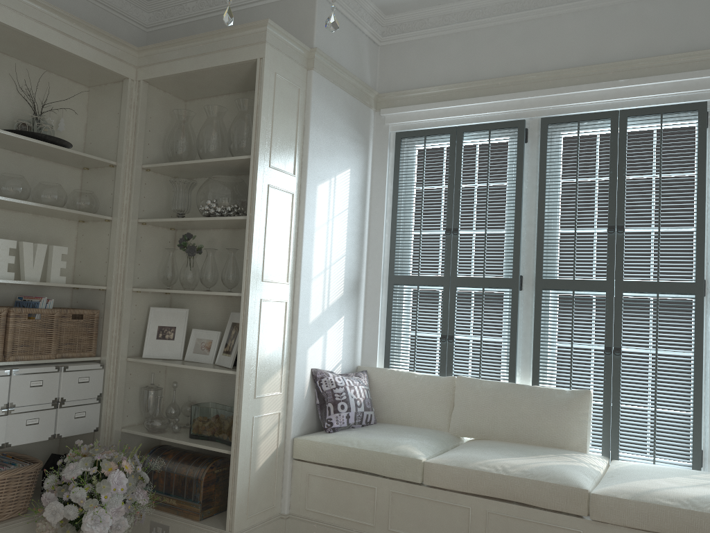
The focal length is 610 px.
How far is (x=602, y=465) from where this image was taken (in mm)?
3165

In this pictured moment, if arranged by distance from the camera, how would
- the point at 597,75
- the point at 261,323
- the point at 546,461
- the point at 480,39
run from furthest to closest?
the point at 480,39 → the point at 597,75 → the point at 261,323 → the point at 546,461

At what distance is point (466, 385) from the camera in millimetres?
3668

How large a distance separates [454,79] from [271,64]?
1315 mm

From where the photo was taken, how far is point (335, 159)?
380 cm

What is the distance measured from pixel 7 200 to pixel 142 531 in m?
1.88

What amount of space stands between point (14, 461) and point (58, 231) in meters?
1.31

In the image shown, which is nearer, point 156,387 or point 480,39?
point 156,387

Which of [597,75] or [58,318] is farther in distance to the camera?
[597,75]

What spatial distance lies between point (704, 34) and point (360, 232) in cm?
225

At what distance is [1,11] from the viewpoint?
9.73ft

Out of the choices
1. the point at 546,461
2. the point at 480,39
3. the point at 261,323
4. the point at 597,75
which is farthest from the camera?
the point at 480,39

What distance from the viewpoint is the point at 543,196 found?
362cm

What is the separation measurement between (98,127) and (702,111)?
345cm

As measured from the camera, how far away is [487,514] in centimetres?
288

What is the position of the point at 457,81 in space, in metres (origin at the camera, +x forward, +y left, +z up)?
(3.97, -0.67, 1.19)

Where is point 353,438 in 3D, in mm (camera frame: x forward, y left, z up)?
(3358, 6, -937)

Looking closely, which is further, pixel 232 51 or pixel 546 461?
pixel 232 51

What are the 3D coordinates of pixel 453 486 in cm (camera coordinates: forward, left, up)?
(297, -48, -106)

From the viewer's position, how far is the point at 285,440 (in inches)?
135

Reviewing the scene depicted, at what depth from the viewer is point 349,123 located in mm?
3941

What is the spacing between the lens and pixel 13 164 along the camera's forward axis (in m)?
3.43

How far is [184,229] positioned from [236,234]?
1.39 ft
